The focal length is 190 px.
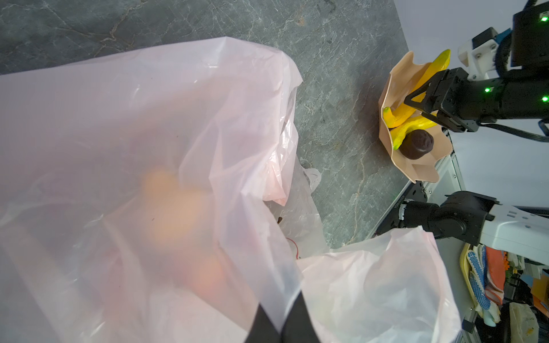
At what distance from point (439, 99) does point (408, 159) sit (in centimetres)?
14.7

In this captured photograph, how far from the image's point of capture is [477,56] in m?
0.311

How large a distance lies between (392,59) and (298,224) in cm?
43.0

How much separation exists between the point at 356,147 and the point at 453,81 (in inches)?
6.75

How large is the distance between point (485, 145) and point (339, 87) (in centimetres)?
50.8

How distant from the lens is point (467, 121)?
32.0 centimetres

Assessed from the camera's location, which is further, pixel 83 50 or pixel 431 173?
pixel 431 173

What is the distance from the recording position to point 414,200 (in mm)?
452

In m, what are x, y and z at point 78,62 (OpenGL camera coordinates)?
(-0.206, 0.102, -0.199)

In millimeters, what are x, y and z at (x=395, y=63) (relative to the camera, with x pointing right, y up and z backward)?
(284, 237, -466)

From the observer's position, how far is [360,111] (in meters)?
0.401

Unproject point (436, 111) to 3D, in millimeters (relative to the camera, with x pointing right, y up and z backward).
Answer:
(287, 96, -350)

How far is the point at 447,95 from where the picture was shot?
0.307 m

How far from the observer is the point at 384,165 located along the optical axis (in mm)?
436

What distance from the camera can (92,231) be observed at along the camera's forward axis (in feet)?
0.635

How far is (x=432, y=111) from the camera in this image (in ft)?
1.068

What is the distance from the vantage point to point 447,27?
0.453 metres

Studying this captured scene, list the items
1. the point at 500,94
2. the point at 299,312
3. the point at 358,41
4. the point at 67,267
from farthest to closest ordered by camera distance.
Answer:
the point at 358,41 > the point at 500,94 > the point at 67,267 > the point at 299,312

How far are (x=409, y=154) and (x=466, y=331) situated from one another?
615 millimetres

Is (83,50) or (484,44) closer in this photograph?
(83,50)

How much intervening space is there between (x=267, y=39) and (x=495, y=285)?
91.2cm

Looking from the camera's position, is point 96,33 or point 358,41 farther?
point 358,41

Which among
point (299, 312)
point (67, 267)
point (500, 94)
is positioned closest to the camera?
point (299, 312)
